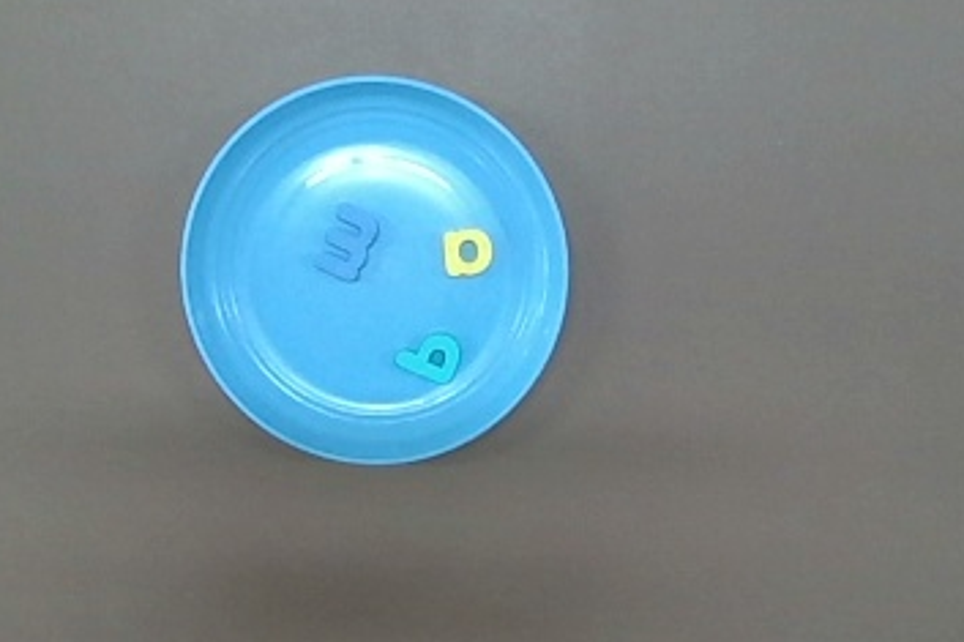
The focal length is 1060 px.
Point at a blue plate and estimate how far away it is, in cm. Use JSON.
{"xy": [372, 244], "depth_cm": 55.5}
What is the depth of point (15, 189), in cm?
55.5
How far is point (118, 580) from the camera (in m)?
0.60
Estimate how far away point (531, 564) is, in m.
0.60
